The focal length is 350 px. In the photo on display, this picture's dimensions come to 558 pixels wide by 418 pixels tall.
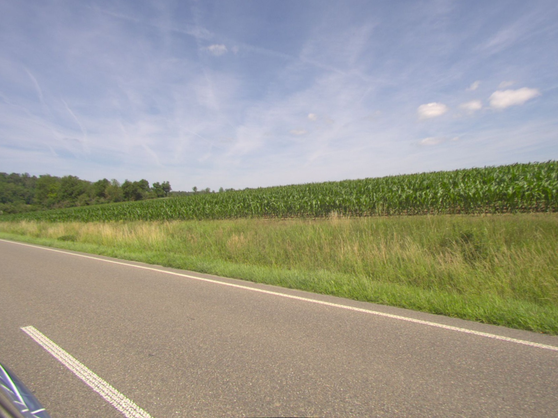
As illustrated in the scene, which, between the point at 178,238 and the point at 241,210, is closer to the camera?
the point at 178,238

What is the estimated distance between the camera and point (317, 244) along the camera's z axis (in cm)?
1038

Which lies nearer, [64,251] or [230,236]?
[230,236]

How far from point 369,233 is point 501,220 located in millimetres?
3257

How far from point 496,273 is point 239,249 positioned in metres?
7.17

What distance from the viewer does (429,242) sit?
8.68 metres

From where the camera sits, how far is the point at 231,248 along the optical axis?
493 inches

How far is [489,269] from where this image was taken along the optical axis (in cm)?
701

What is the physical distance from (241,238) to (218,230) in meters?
2.21

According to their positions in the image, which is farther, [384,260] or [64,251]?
[64,251]

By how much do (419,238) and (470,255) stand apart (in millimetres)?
1529

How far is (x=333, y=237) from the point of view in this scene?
33.7 feet

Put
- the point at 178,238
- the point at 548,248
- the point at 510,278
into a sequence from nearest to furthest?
the point at 510,278
the point at 548,248
the point at 178,238

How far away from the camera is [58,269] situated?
32.7 feet

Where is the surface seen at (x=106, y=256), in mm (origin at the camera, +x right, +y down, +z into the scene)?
(-6361, 1719, 12974)

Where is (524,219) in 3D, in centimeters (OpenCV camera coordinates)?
(581, 26, 813)

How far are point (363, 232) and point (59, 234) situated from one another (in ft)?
72.4

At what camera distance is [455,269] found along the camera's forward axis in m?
7.00

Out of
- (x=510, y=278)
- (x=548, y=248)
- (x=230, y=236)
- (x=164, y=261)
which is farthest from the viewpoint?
(x=230, y=236)

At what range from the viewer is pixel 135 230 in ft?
61.4

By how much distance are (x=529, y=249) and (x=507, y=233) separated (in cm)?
79

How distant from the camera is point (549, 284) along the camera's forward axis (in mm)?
5894

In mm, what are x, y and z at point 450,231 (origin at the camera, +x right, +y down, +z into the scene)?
(4234, 529, 8497)
